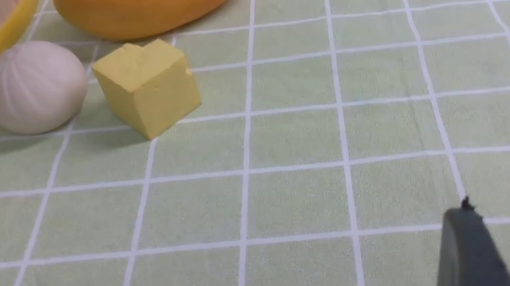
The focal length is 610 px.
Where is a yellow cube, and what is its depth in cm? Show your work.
Location: (144, 75)
Opposite edges: (126, 44), (172, 124)
Size in the image = sqrt((172 - 126)^2 + (124 - 44)^2) = 92 px
Physical size ≈ 4.7 cm
Depth = focal length * physical size / size in the image = 610 * 4.7 / 92 = 31.2 cm
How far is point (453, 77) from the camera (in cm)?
31.7
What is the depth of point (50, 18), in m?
0.404
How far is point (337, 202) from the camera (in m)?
0.269
